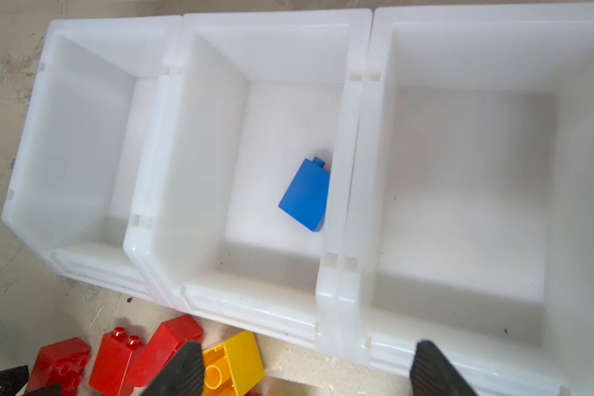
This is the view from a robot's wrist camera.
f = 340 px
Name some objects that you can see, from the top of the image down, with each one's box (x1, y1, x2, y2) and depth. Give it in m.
1. white plastic bin: [125, 10, 372, 347]; 0.282 m
2. white plastic bin: [3, 16, 181, 303]; 0.294 m
3. blue toy brick: [279, 157, 330, 231]; 0.241 m
4. red toy brick: [126, 315, 203, 387]; 0.244 m

